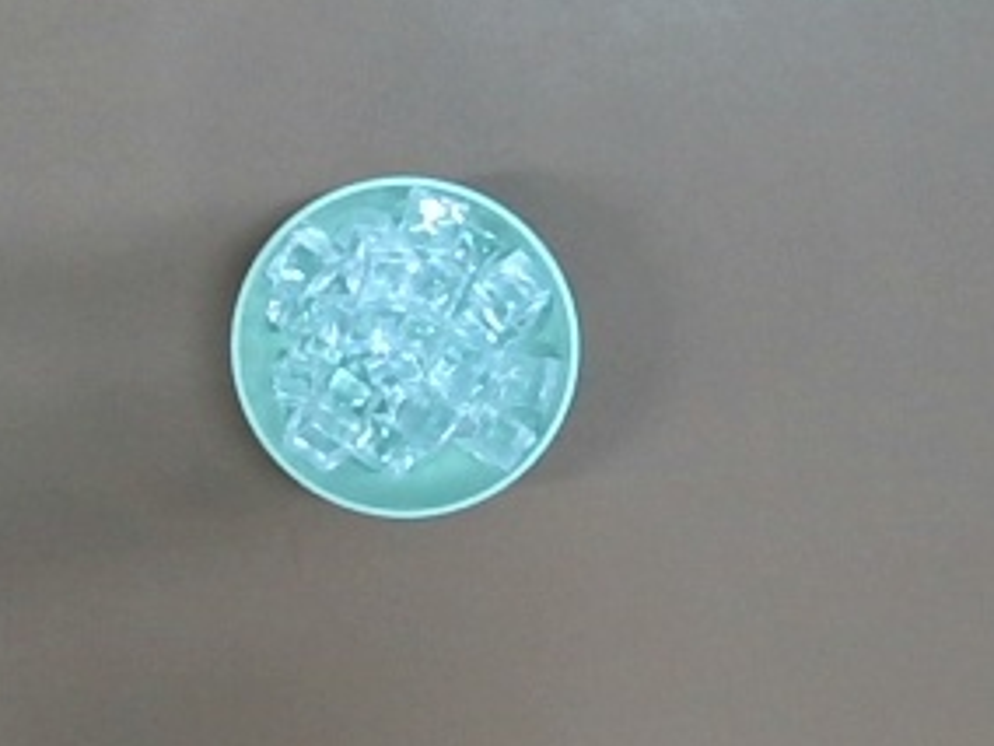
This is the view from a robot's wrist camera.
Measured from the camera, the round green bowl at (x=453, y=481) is 54 centimetres away.
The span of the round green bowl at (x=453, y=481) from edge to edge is 14 centimetres.
